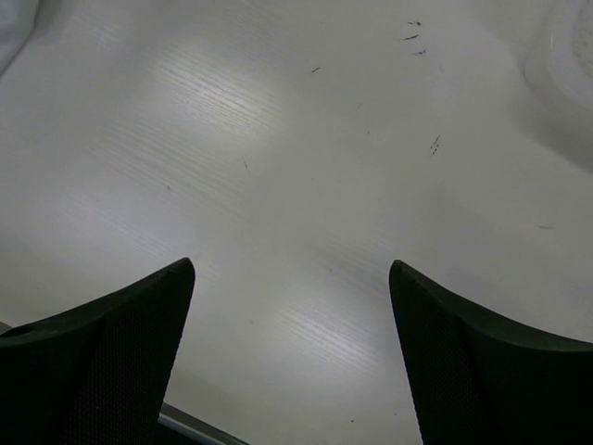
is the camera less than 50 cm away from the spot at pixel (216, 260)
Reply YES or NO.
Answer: YES
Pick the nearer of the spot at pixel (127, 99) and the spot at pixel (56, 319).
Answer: the spot at pixel (56, 319)
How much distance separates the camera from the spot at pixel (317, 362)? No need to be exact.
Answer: 34 cm
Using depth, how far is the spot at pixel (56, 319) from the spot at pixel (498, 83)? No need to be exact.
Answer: 33 cm
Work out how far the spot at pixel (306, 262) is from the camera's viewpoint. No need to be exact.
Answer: 32 cm
